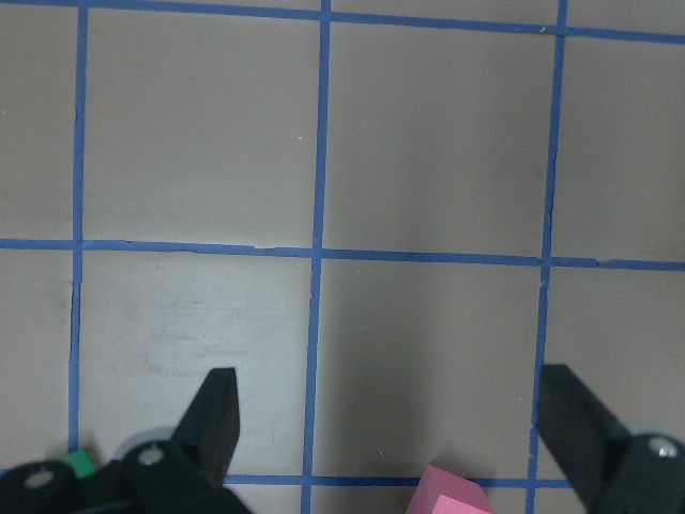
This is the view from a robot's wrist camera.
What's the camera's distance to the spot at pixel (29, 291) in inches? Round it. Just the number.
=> 20
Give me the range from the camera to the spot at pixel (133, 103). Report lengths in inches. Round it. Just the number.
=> 19
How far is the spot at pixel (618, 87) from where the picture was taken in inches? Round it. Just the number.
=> 20
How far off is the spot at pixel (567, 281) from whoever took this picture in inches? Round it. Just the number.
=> 21
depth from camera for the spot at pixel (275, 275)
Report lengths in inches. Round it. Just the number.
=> 20
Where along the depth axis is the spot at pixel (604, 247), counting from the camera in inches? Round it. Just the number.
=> 21
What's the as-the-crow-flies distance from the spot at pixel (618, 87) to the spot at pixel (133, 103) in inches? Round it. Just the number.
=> 19
